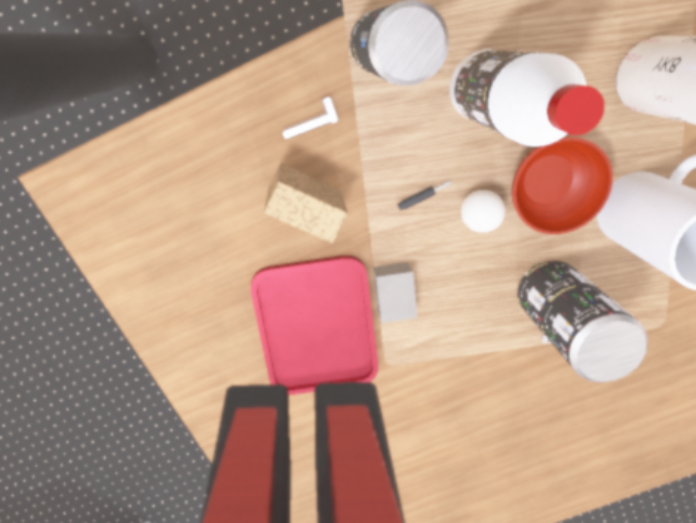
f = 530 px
- the box @ <306, 202> axial distance ahead of gripper: 35.1cm
- end effector to the bottle @ <526, 95> axial: 28.6cm
- horizontal and vertical end effector correction for the bottle @ <526, 95>: Right 15.0cm, then up 1.9cm
- tool tip to the can @ <401, 42>: 30.4cm
- gripper lateral delta to the ball @ <483, 210>: Right 16.8cm
- tool tip to the plug @ <420, 196> along axis: 41.3cm
